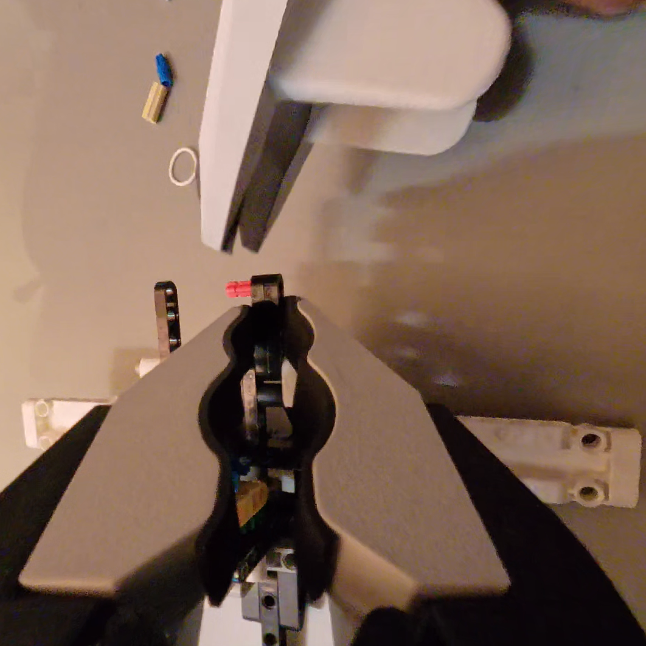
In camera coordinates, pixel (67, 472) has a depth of 7.4 cm.
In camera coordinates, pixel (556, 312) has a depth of 16.6 cm.
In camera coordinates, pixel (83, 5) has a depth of 25.6 cm.
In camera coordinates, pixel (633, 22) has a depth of 16.4 cm.
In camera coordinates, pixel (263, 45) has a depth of 10.7 cm.
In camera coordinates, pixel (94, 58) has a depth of 25.2 cm.
